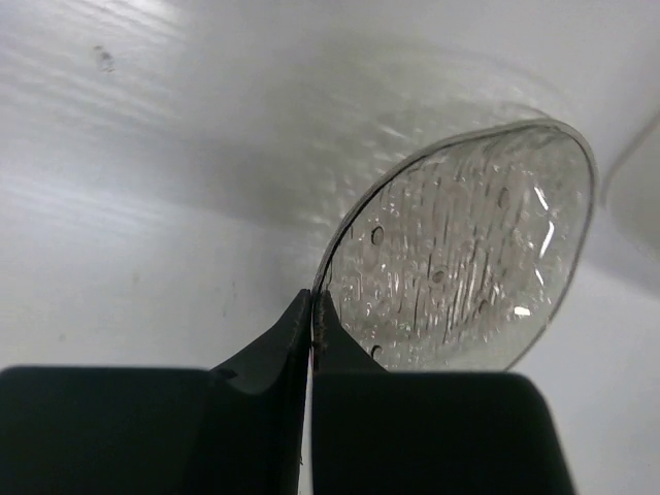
Q1. Which is farther from the spot the photo was taken from, the spot at pixel column 159, row 15 or the spot at pixel column 428, row 179? Reply in plain English.
A1. Measured from the camera, the farther of the spot at pixel column 159, row 15 and the spot at pixel column 428, row 179 is the spot at pixel column 428, row 179.

Q2. What distance separates the spot at pixel column 588, row 461 from the spot at pixel column 176, row 284? Reply in plain English.
A2. The segment joining the spot at pixel column 588, row 461 and the spot at pixel column 176, row 284 has a length of 39.5 cm.

Q3. need distance the spot at pixel column 149, row 260 to the spot at pixel column 428, row 179
Reply in plain English.
A3. A straight line from the spot at pixel column 149, row 260 to the spot at pixel column 428, row 179 would be 11.3 cm long.

Q4. The spot at pixel column 149, row 260 or the spot at pixel column 588, row 461, farther from camera? Reply in plain English.
A4. As for the spot at pixel column 149, row 260 and the spot at pixel column 588, row 461, the farther away is the spot at pixel column 588, row 461.

Q5. From the camera, how far is the spot at pixel column 394, row 358? Reply in plain English.
A5. The spot at pixel column 394, row 358 appears at a camera distance of 17.4 cm.

Q6. Give me the depth of the spot at pixel column 176, row 284. Reply in plain English.
A6. In this image, the depth of the spot at pixel column 176, row 284 is roughly 16.8 cm.

